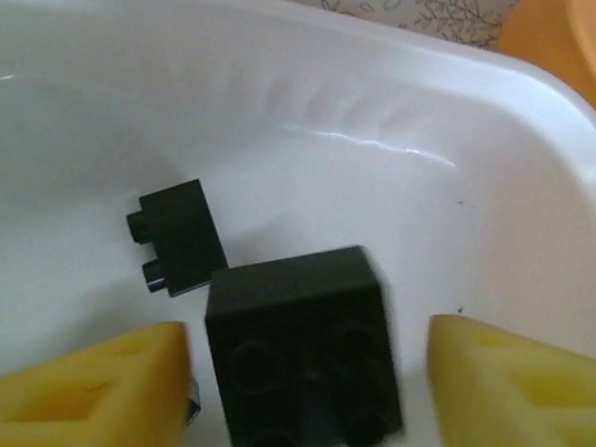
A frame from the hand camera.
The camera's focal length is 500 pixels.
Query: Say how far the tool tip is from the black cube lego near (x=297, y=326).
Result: 12 mm
